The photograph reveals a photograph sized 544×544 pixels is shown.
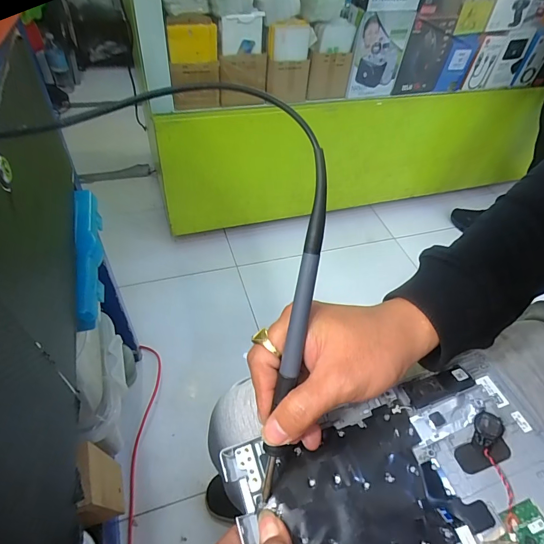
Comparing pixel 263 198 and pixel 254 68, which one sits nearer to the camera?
pixel 254 68

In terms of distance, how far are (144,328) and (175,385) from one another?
0.625 feet

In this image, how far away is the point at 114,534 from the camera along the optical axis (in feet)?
2.341

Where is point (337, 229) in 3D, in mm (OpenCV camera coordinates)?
(241, -156, 1344)

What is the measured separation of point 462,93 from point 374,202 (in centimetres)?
45.3

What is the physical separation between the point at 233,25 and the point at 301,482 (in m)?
0.893

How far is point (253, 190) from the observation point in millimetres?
1202

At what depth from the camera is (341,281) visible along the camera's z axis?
4.522 ft

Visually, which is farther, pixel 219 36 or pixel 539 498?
pixel 219 36

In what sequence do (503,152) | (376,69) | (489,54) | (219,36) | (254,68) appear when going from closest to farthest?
(219,36), (254,68), (376,69), (489,54), (503,152)

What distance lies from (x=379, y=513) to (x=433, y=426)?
0.077 m

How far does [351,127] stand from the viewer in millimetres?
1124

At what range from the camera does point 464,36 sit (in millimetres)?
1085

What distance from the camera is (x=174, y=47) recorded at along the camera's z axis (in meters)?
0.807

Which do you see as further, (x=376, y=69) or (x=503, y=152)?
(x=503, y=152)

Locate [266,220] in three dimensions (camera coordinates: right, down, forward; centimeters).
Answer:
(-1.8, -18.4, 130.2)

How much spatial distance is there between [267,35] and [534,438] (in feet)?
3.064

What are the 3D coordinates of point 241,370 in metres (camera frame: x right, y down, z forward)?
(-0.083, 0.263, 0.972)

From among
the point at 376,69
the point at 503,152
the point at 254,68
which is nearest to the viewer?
the point at 254,68

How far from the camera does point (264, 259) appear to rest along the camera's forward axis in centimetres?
125.2

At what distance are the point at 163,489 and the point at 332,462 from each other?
0.666m

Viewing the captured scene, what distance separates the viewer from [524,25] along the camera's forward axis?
3.720ft

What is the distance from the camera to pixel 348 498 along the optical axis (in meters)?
0.254
